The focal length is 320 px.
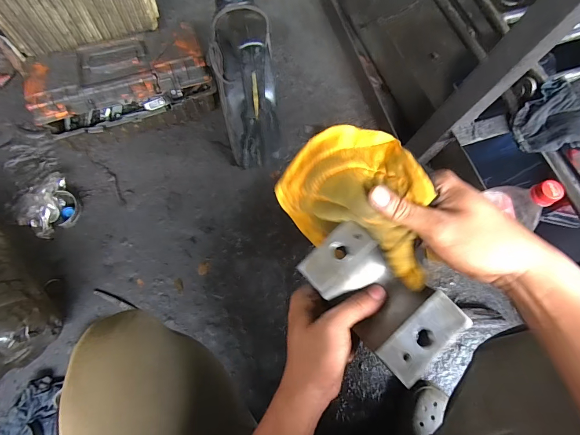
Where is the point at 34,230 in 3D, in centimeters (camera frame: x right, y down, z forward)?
(-53.6, 2.8, 65.1)

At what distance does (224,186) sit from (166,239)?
0.586 feet

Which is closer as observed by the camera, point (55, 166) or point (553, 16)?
point (553, 16)

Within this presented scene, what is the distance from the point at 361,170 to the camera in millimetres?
276

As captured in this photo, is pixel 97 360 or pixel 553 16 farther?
pixel 553 16

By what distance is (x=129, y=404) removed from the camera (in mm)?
276

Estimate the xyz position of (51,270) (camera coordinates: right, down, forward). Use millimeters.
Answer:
(-512, 113, 666)

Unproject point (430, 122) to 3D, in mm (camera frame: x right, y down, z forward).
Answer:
(285, -192, 665)

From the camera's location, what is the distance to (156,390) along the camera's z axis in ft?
0.946

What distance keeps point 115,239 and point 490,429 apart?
2.329 ft

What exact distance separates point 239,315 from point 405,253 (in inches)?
18.51

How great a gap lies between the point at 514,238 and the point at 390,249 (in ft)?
0.286

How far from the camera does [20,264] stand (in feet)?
1.964

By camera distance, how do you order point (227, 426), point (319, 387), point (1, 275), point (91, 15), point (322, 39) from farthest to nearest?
point (322, 39) > point (91, 15) > point (1, 275) > point (227, 426) > point (319, 387)

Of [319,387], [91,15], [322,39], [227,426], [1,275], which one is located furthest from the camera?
[322,39]

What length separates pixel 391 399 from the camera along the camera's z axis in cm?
61.4

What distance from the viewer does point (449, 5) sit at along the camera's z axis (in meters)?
0.703

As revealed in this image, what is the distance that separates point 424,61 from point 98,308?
3.207ft

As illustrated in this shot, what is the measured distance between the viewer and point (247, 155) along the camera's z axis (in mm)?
701

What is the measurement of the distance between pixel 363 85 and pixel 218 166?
43.7cm

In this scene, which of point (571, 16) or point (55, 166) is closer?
point (571, 16)

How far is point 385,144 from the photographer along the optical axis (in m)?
0.278

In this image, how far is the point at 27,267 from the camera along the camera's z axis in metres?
0.620
